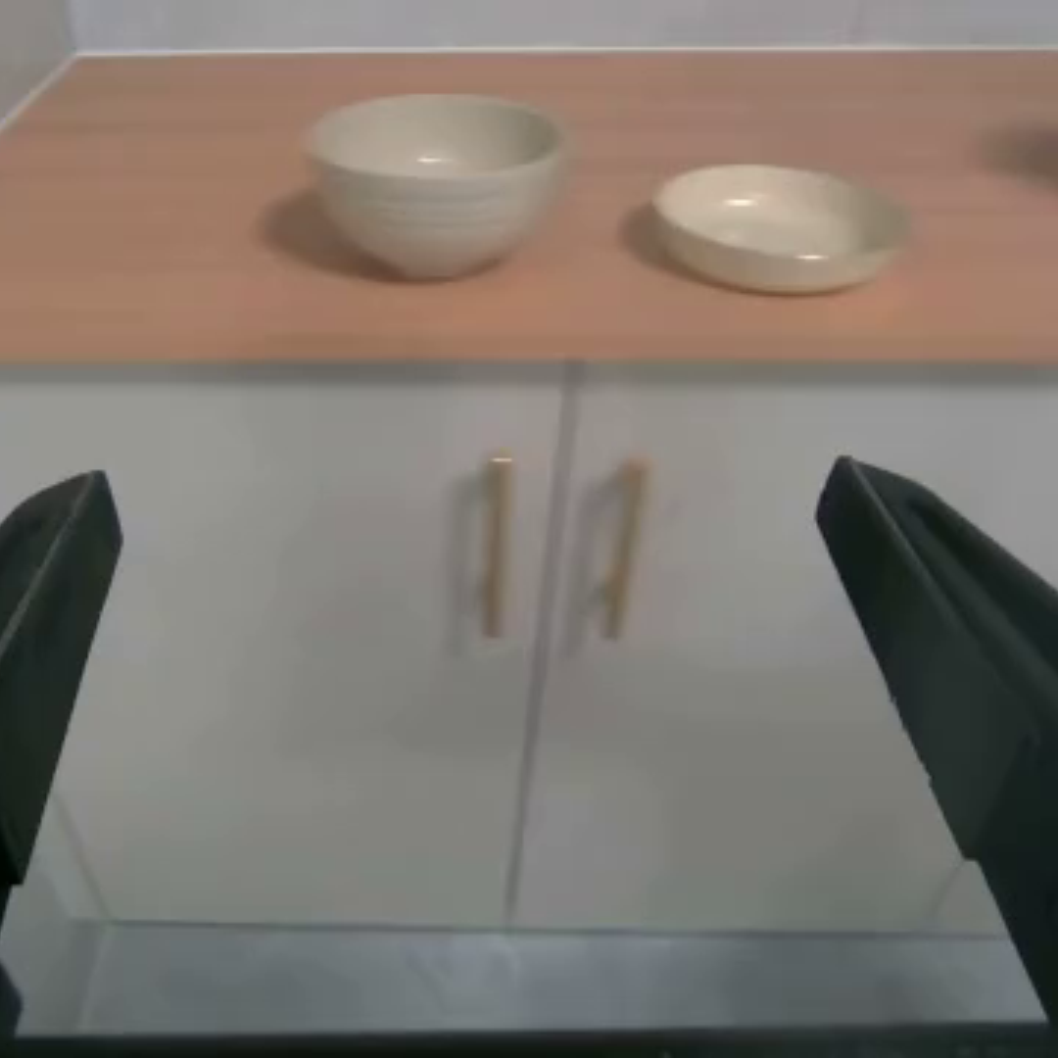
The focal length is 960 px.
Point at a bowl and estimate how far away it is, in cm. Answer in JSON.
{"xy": [436, 180], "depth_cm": 46.6}
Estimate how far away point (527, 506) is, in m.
0.584
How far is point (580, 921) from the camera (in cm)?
94.8
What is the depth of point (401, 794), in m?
0.793
